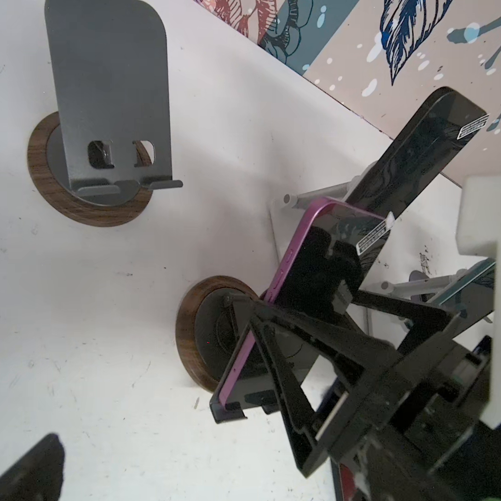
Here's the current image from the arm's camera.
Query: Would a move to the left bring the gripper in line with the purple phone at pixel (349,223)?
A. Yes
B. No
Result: B. No
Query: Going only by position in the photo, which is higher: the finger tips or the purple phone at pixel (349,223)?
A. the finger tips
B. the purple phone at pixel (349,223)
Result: B. the purple phone at pixel (349,223)
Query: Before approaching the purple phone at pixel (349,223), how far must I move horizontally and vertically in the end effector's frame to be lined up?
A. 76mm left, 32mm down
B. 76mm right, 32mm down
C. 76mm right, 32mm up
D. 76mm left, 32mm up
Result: C. 76mm right, 32mm up
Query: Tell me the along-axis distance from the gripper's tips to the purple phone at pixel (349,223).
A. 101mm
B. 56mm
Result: A. 101mm
